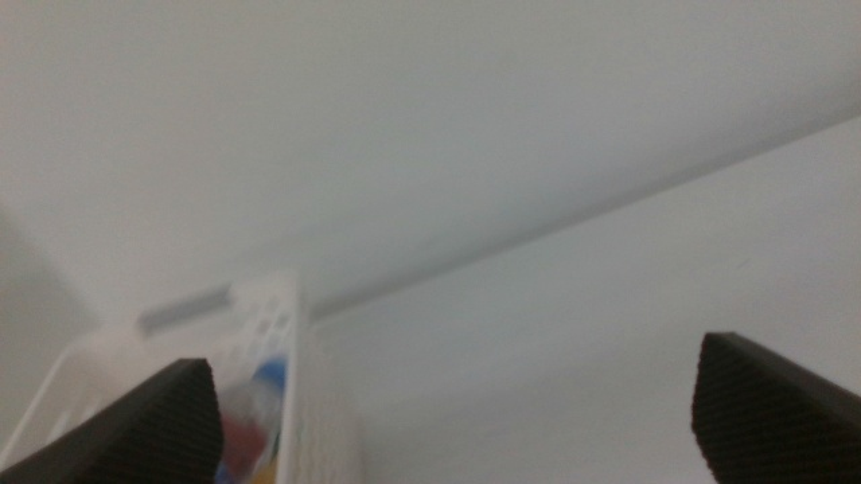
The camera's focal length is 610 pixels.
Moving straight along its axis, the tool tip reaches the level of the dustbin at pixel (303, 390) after 21 centimeters.
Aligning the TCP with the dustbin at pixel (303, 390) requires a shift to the left.
